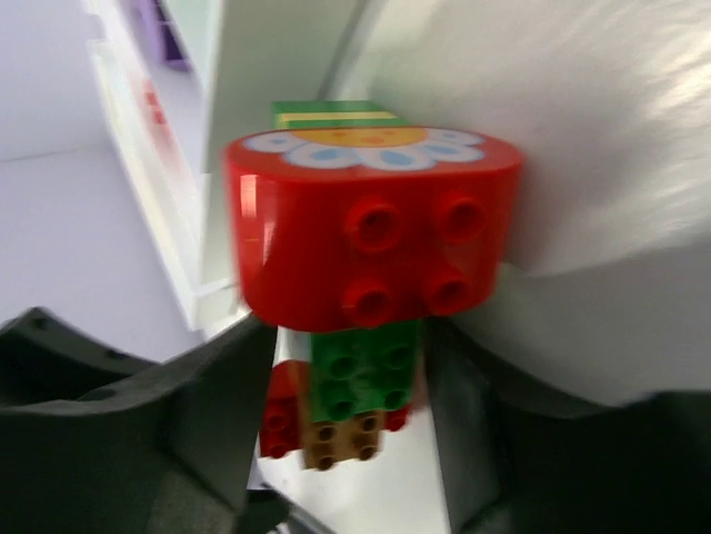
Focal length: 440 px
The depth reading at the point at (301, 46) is 5 inches.
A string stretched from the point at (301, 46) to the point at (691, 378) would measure 5 inches.
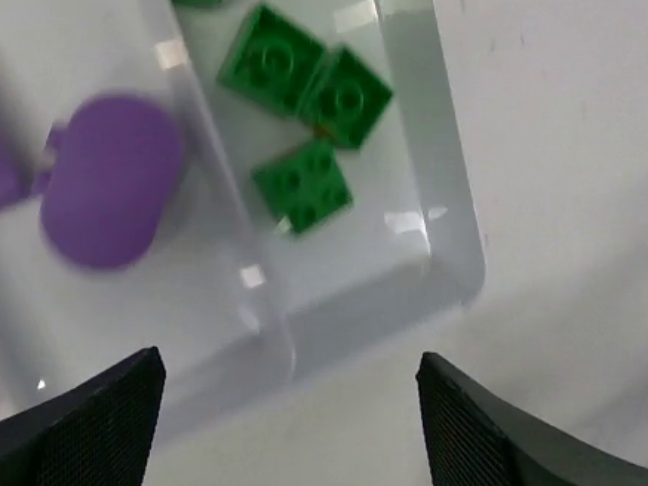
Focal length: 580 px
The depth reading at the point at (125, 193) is 8 inches.
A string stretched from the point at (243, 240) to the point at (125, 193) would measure 3 inches.
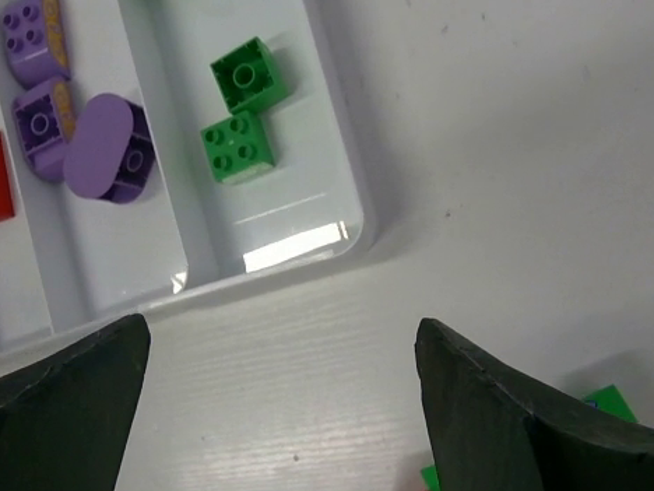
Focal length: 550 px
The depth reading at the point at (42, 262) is 13 inches.
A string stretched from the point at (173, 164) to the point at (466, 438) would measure 10 inches.
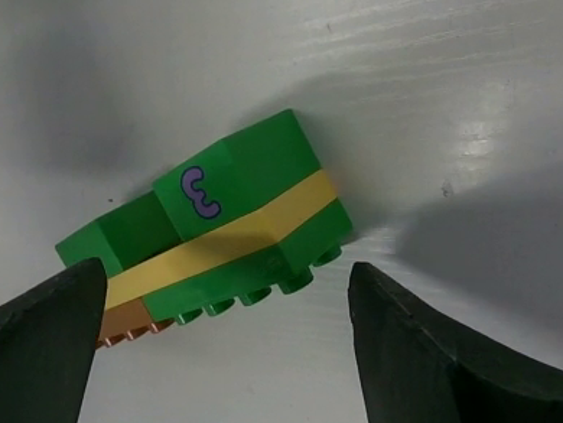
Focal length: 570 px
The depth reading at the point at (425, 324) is 4 inches.
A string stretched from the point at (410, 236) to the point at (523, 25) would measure 2 inches.
